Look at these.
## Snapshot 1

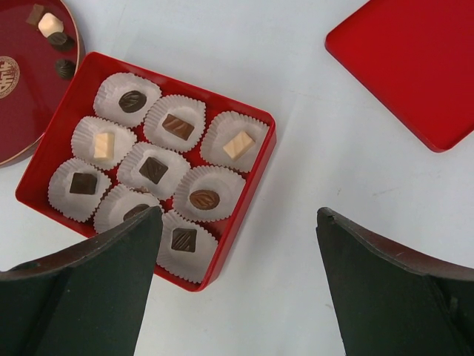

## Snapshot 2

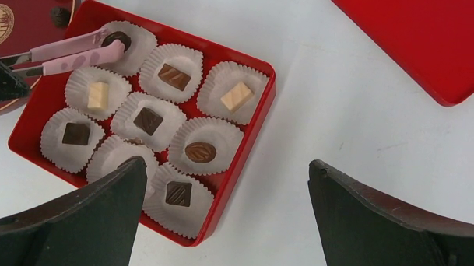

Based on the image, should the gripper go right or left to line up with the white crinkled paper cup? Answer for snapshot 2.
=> left
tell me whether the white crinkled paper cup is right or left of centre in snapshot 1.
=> left
